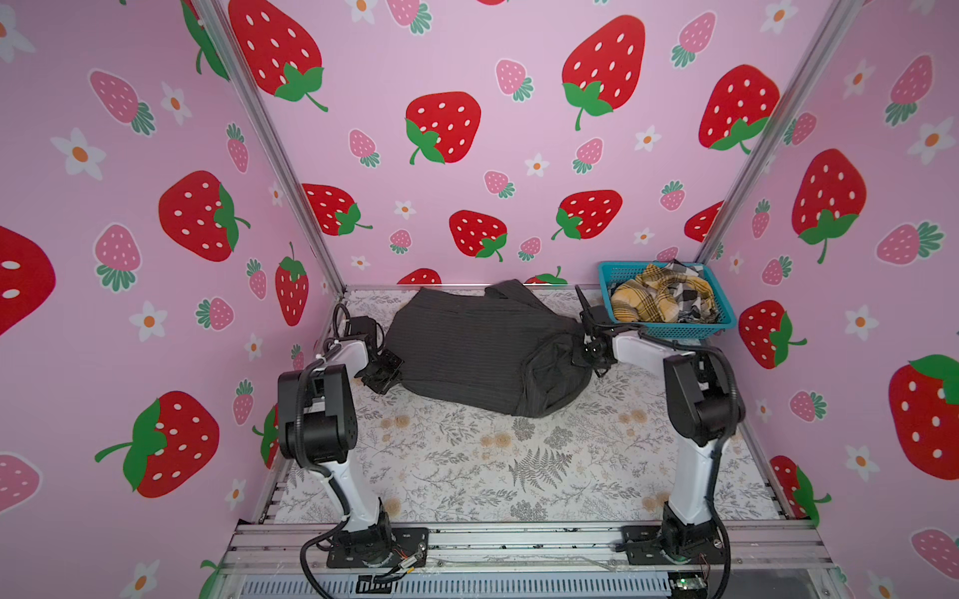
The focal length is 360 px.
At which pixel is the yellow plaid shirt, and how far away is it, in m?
(650, 297), 1.071 m
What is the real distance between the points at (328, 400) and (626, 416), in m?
0.729
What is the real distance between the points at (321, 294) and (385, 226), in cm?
31.4
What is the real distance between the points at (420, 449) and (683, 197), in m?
0.983
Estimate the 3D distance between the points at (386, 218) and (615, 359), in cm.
75.9
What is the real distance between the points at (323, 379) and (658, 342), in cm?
55.4
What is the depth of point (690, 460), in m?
0.599
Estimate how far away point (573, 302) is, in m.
1.195
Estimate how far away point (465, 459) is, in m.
0.875
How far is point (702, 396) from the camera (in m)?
0.549
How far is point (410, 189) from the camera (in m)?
0.999
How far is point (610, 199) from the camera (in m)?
1.034
